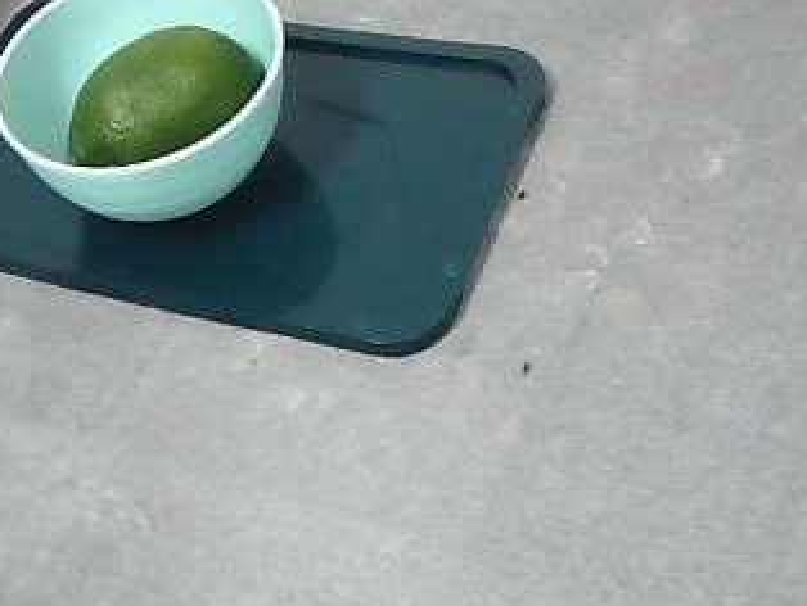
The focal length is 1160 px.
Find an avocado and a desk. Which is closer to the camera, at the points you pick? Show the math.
Avocado: at (163, 93), depth ≈ 46.2 cm
Desk: at (687, 550), depth ≈ 37.5 cm
Compare the depths: 37.5 < 46.2
Closer to the camera: desk
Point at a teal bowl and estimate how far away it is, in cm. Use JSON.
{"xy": [132, 170], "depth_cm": 43.0}
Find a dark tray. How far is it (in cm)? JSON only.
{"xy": [407, 196], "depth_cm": 47.4}
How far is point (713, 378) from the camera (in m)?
0.407
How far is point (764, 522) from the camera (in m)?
0.375
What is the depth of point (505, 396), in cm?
41.9
